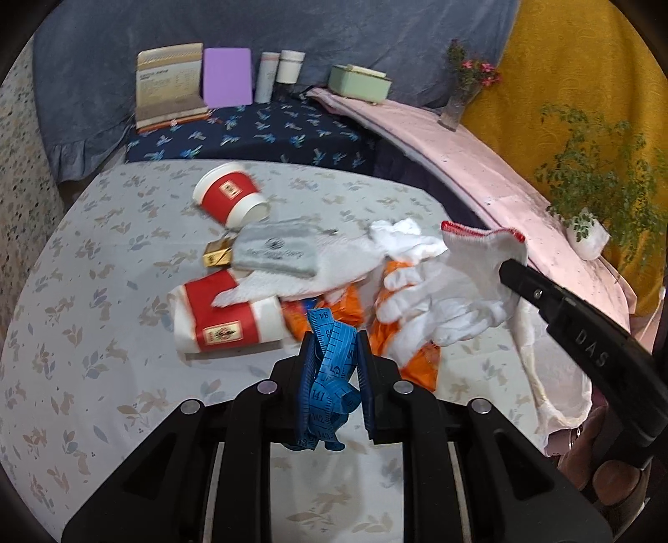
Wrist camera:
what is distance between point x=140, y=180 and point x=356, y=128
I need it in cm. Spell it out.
sixty-three centimetres
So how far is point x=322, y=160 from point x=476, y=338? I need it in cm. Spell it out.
sixty centimetres
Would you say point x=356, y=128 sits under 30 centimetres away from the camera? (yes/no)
no
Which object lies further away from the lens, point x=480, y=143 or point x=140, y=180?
point x=480, y=143
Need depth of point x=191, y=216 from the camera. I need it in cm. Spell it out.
twenty-eight centimetres
